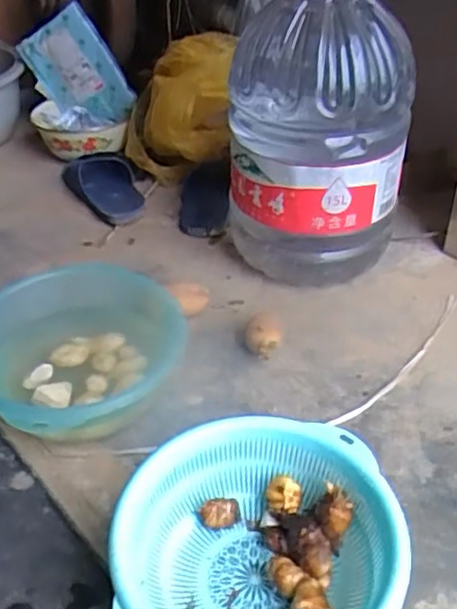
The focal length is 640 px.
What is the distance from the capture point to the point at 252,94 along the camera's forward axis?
0.811 meters

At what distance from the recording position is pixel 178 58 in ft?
3.373

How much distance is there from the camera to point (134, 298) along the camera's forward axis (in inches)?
30.63

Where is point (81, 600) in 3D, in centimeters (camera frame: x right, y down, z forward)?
(-12.4, 25.0, 54.5)

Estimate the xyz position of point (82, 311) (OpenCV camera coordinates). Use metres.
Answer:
(-0.177, 0.009, 0.778)

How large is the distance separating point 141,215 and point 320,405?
462 mm

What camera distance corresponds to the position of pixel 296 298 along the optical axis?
877 mm

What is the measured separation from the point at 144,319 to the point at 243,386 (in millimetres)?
146

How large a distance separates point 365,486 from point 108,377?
31.3cm

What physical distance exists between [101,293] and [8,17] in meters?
0.764

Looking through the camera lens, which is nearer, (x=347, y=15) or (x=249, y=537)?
(x=249, y=537)

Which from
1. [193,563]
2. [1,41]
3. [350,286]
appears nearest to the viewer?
[193,563]

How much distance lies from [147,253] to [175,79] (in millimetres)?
281

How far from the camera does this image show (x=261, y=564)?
581 mm

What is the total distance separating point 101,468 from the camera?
2.205 feet

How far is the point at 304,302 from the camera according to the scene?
874mm

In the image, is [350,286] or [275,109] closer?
[275,109]

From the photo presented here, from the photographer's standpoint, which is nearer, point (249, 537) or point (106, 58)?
point (249, 537)

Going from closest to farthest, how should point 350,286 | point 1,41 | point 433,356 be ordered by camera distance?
point 433,356 < point 350,286 < point 1,41

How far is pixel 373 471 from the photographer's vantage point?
21.86 inches

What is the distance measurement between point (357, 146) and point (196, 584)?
1.699 ft

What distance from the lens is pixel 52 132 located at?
112.3 centimetres

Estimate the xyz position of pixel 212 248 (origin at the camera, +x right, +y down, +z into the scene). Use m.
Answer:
(-0.025, -0.086, 0.983)
